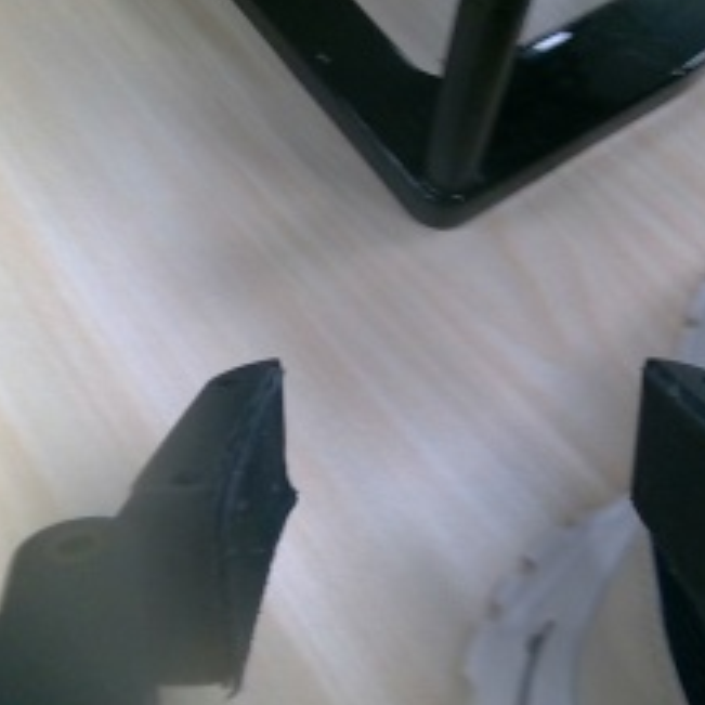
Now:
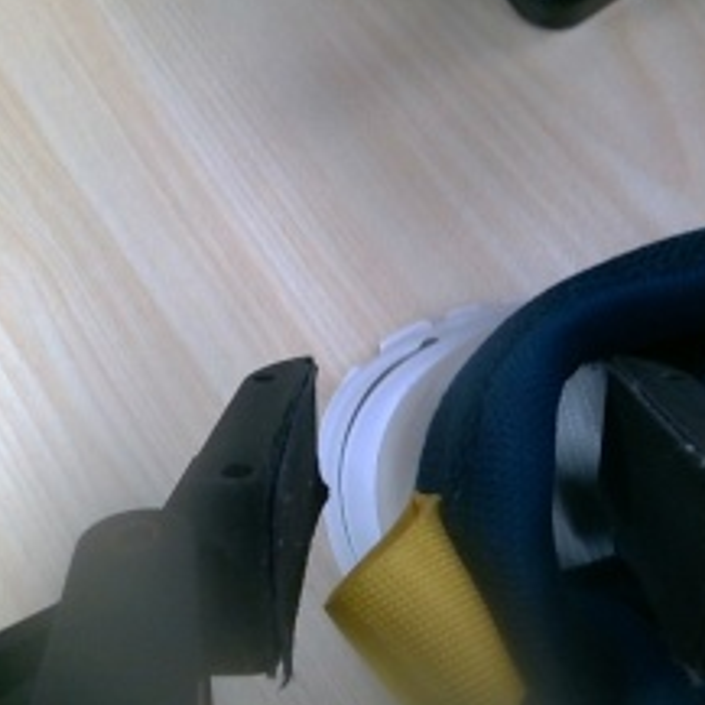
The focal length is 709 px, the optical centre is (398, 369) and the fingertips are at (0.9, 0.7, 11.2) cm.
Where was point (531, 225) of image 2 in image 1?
[431, 397]
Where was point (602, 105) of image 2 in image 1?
[487, 292]
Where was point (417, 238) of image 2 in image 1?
[320, 406]
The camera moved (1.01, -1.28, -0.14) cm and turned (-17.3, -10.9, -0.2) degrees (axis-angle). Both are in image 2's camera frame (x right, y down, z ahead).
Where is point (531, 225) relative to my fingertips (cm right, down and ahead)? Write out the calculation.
In image 1: (431, 397)
Lens distortion: small
With the camera's turn undone = (431, 397) rotated by (17.3, 10.9, 0.2) degrees = (574, 176)
Shift in y = 176 − 225 = -49 px
Pixels from centre = 176 − 369 = -193 px
Depth = (focal length × move down − pixels from centre × move ahead) / shift = (709 × (-1.28) − (-193) × (-0.14)) / (-49) = (-907.52 − 27.02) / (-49) = -934.54 / (-49) = 19.1 cm
Right of the camera = (x − centre x) × depth / focal length = (531 − 398) × 19.1 / 709 = 3.6 cm
Down from the camera = (y − centre y) × depth / focal length = (225 − 369) × 19.1 / 709 = -3.9 cm
From the fingertips = (right, down, depth) − fingertips = (3.6, -3.9, 19.1) − (0.9, 0.7, 11.2) = (2.7, -4.6, 7.9) cm
Between the fingers? no
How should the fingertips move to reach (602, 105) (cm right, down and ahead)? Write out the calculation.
In image 1: (487, 292)
Lens distortion: small
With the camera's turn undone = (487, 292) rotated by (17.3, 10.9, 0.2) degrees = (645, 51)
Shift in y = 51 − 105 = -54 px
Pixels from centre = 51 − 369 = -318 px
Depth = (focal length × move down − pixels from centre × move ahead) / shift = (709 × (-1.28) − (-318) × (-0.14)) / (-54) = (-907.52 − 44.52) / (-54) = -952.04 / (-54) = 17.6 cm
Right of the camera = (x − centre x) × depth / focal length = (602 − 398) × 17.6 / 709 = 5.1 cm
Down from the camera = (y − centre y) × depth / focal length = (105 − 369) × 17.6 / 709 = -6.6 cm
From the fingertips = (right, down, depth) − fingertips = (5.1, -6.6, 17.6) − (0.9, 0.7, 11.2) = (4.2, -7.3, 6.4) cm
Between the fingers? no
